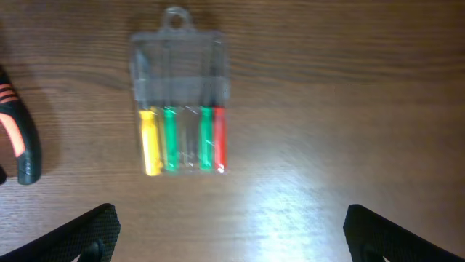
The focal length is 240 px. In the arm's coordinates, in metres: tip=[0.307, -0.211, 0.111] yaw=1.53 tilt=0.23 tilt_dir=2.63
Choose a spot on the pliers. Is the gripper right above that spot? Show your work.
Pliers: pixel (17, 121)
Spot straight below the gripper: (217, 142)
Offset right in the image ~ -0.154 m
Offset up in the image ~ 0.022 m
Image right, in the arm's axes = (cos(yaw), sin(yaw)) = (cos(1.53), sin(1.53)) = (0.041, 0.999)
Image up, in the arm's axes = (-sin(yaw), cos(yaw)) = (-0.999, 0.041)
Move = offset right * image right + offset up * image up = -0.154 * (0.041, 0.999) + 0.022 * (-0.999, 0.041) = (-0.028, -0.153) m
Goal = tip + move = (0.307, -0.211) + (-0.028, -0.153) = (0.279, -0.364) m
Length of the move = sqrt((-0.028)**2 + (-0.153)**2) = 0.156 m
Lined up (within 0.02 m)? 0.156 >= 0.02, so no
